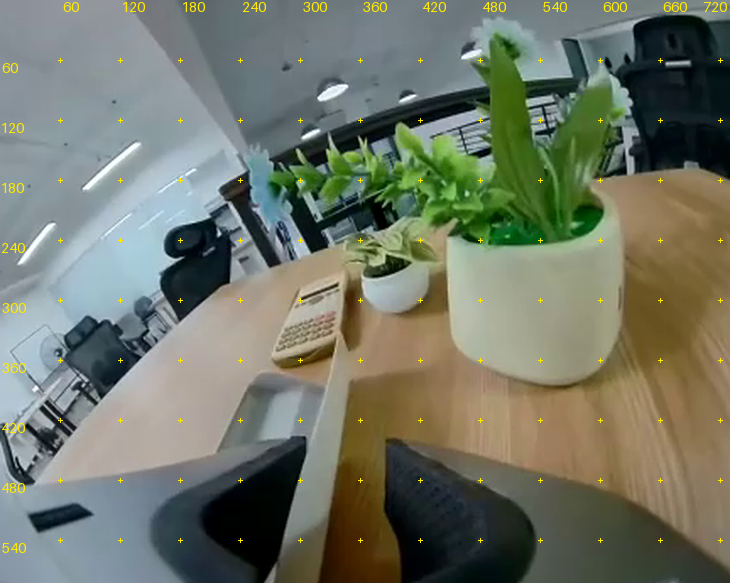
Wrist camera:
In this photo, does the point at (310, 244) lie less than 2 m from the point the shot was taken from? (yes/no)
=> yes
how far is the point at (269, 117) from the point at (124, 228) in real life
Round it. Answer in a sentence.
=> The segment joining the point at (124, 228) and the point at (269, 117) has a length of 3.6 m.
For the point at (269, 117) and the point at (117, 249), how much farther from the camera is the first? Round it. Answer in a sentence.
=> Behind the point at (117, 249), at a greater camera distance, sits the point at (269, 117), by 1.0 m.
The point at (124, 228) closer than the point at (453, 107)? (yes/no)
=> no
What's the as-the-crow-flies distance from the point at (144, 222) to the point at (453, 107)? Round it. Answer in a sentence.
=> The point at (144, 222) and the point at (453, 107) are 5.3 m apart.
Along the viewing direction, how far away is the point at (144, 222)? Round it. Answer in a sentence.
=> The distance from the camera to the point at (144, 222) is 3.7 m.
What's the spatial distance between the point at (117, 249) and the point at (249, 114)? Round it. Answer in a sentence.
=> The distance of the point at (117, 249) from the point at (249, 114) is about 3.6 m.
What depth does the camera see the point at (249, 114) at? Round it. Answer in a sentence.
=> Along the camera's viewing axis, the point at (249, 114) is 4.2 m out.
